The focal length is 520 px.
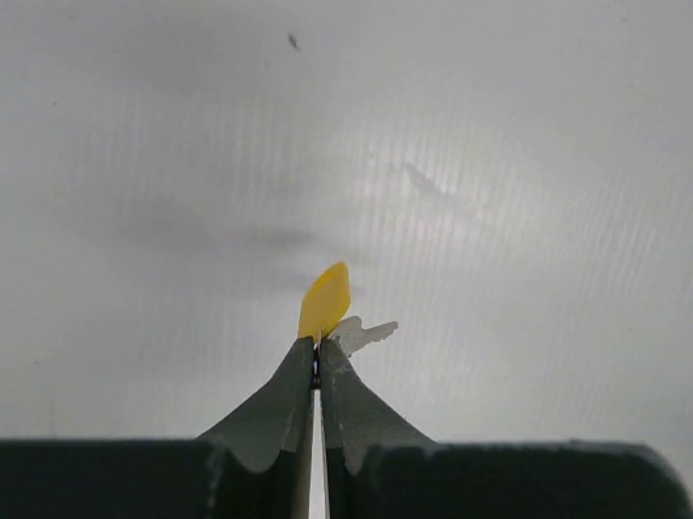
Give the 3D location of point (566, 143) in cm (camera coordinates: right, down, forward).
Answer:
(9.3, -4.9, 22.4)

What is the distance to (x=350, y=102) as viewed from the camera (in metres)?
0.210

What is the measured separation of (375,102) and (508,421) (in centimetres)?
16.2

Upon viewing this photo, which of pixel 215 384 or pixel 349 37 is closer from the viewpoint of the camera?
pixel 349 37

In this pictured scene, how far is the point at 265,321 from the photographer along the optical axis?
0.739 ft

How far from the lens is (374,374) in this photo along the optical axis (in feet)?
0.776

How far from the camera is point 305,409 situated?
93 millimetres

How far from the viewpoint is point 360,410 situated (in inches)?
3.52

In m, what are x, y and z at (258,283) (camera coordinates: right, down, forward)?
(-0.038, 0.011, 0.221)

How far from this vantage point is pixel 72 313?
21.5cm

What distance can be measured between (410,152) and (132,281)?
0.423ft

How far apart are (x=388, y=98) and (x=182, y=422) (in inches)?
6.65

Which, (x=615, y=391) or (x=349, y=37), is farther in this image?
(x=615, y=391)

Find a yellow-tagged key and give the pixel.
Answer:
[322, 300]

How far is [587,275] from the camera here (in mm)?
238

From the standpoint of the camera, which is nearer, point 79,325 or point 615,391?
point 79,325

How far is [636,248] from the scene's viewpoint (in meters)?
0.238

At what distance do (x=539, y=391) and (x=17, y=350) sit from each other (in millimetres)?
241
